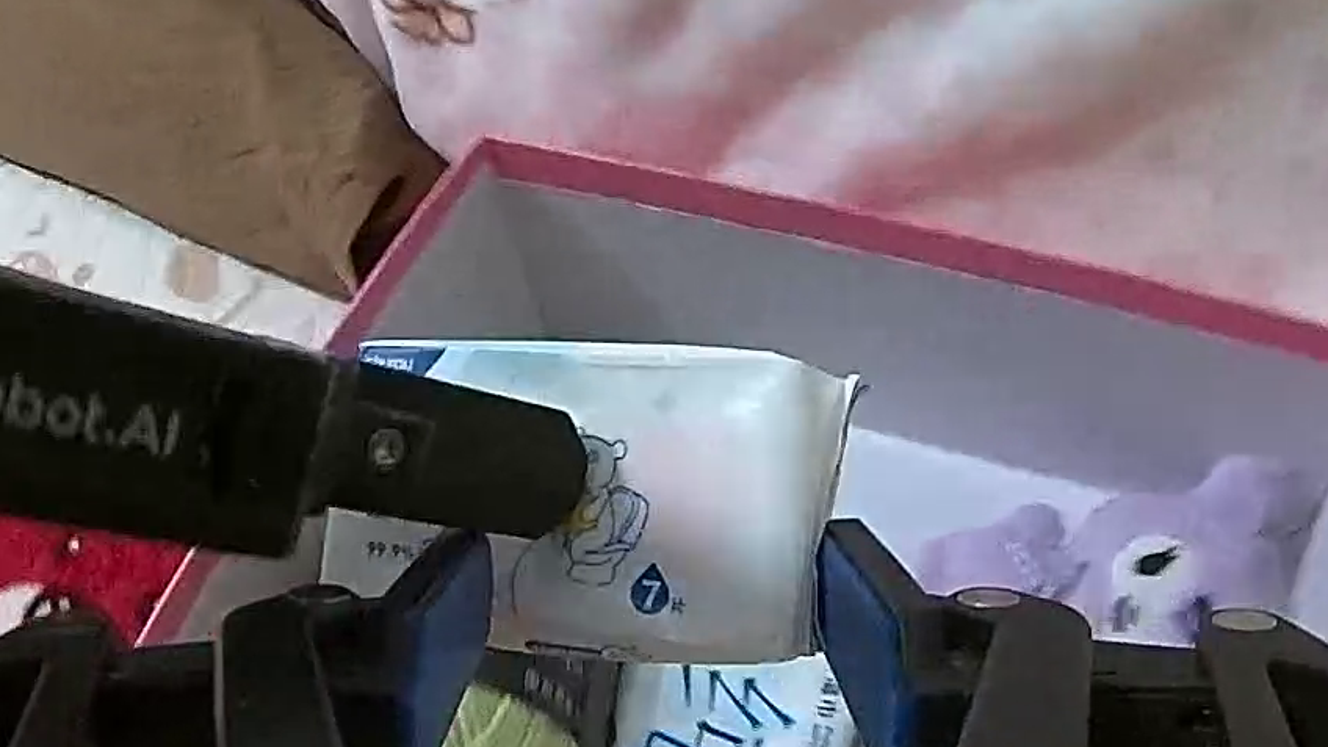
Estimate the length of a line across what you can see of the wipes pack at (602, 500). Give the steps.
Physical size ~ 3.8 cm
Edges: (595, 651), (611, 345)
Size in the image = sqrt((611 - 595)**2 + (651 - 345)**2) = 306 px
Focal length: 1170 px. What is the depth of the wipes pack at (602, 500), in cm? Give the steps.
Depth = focal length * physical size / size in the image = 1170 * 3.8 / 306 = 14.5 cm
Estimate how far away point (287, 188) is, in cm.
43.4
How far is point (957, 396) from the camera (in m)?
0.36
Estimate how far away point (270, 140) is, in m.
0.44
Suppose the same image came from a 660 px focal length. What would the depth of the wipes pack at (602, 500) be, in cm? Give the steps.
Depth = focal length * physical size / size in the image = 660 * 3.8 / 306 = 8.2 cm
